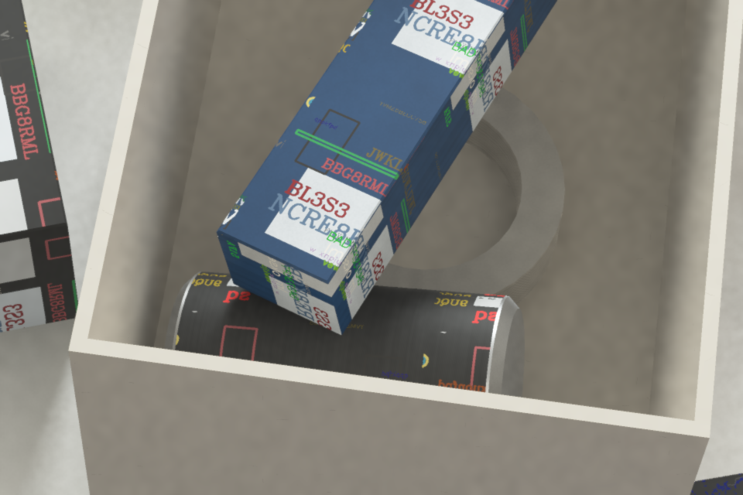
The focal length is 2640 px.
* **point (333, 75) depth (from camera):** 93.7 cm
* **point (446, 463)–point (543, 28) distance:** 28.4 cm
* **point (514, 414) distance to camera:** 81.7 cm
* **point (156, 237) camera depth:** 97.0 cm
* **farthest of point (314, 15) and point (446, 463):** point (314, 15)
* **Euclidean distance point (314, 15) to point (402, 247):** 11.4 cm
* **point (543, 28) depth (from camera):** 108.5 cm
